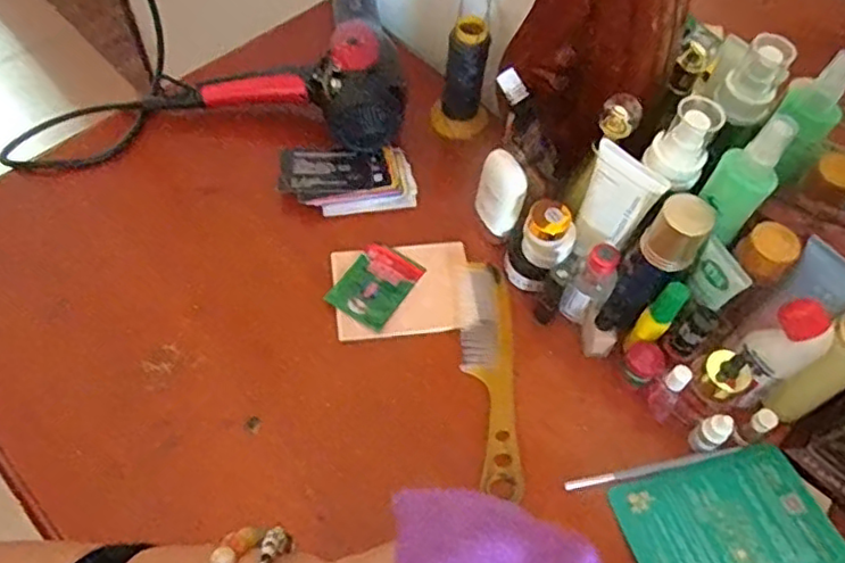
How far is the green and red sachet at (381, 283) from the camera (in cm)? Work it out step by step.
Edge pixels: (398, 252), (349, 317)
Real size ≈ 7.3 cm
Size in the image = √((398 − 349)² + (317 − 252)²) = 81 px
Focal length ≈ 690 px
Distance = focal length × real size ÷ size in the image = 690 × 7.3 ÷ 81 = 62.2 cm
